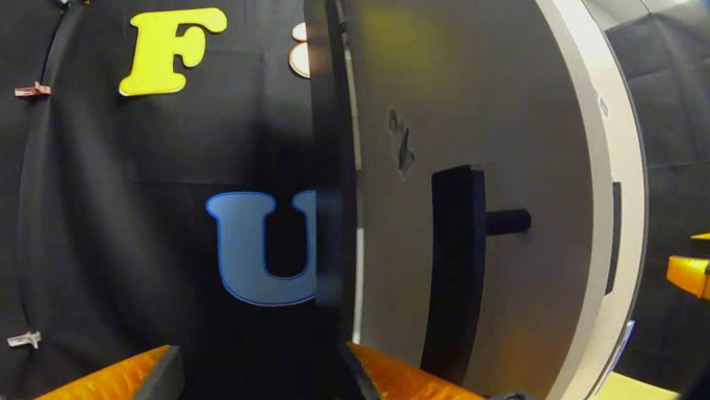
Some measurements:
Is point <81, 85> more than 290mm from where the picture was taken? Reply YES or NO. YES
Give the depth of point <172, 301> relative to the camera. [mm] Roughly 701mm.
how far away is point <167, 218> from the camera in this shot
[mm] Point <167, 218> sits about 703mm away.
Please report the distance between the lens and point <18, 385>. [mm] Estimated at 342mm.
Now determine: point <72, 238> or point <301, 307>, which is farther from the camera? I'd go with point <301, 307>.
